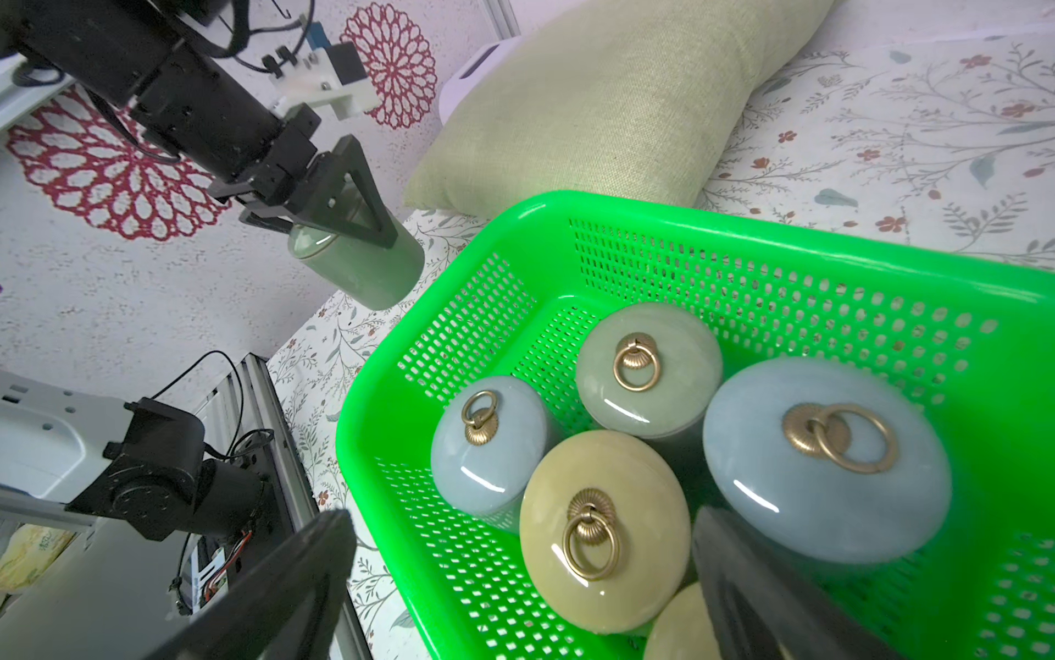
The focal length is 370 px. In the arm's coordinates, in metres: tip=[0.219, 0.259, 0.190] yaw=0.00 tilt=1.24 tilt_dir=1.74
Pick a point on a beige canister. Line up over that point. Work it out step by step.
Beige canister: at (606, 532)
Spot straight below the gripper: (613, 588)
Gap right in the picture: about 0.001 m
Gap up in the picture: about 0.019 m
Picture right, in the arm's axes = (cos(yaw), sin(yaw)) = (cos(0.00), sin(0.00)) = (1.000, 0.000)
Picture up, in the arm's axes = (-sin(yaw), cos(yaw)) = (0.000, 1.000)
Move = gap right * picture right + gap up * picture up = 0.001 * (1.000, 0.000) + 0.019 * (0.000, 1.000) = (0.001, 0.019) m
Target = tip + move = (0.219, 0.259) + (0.001, 0.019) = (0.220, 0.278) m
Length of the move = sqrt(0.001^2 + 0.019^2) = 0.019 m
Lined up already (within 0.02 m)? 0.019 < 0.02, so yes
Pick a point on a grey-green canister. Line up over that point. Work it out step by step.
Grey-green canister: at (648, 368)
Spot straight below the gripper: (613, 588)
Gap right in the picture: about 0.034 m
Gap up in the picture: about 0.089 m
Picture right, in the arm's axes = (cos(yaw), sin(yaw)) = (cos(0.00), sin(0.00)) = (1.000, 0.000)
Picture up, in the arm's axes = (-sin(yaw), cos(yaw)) = (0.000, 1.000)
Move = gap right * picture right + gap up * picture up = 0.034 * (1.000, 0.000) + 0.089 * (0.000, 1.000) = (0.034, 0.089) m
Target = tip + move = (0.219, 0.259) + (0.034, 0.089) = (0.253, 0.348) m
Length of the move = sqrt(0.034^2 + 0.089^2) = 0.095 m
Lined up already (within 0.02 m)? 0.095 >= 0.02, so no
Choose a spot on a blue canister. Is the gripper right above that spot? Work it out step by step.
Blue canister: at (492, 451)
Spot straight below the gripper: (613, 588)
Gap right in the picture: about -0.061 m
Gap up in the picture: about 0.065 m
Picture right, in the arm's axes = (cos(yaw), sin(yaw)) = (cos(0.00), sin(0.00)) = (1.000, 0.000)
Picture up, in the arm's axes = (-sin(yaw), cos(yaw)) = (0.000, 1.000)
Move = gap right * picture right + gap up * picture up = -0.061 * (1.000, 0.000) + 0.065 * (0.000, 1.000) = (-0.061, 0.065) m
Target = tip + move = (0.219, 0.259) + (-0.061, 0.065) = (0.158, 0.324) m
Length of the move = sqrt((-0.061)^2 + 0.065^2) = 0.089 m
Lined up (within 0.02 m)? 0.089 >= 0.02, so no
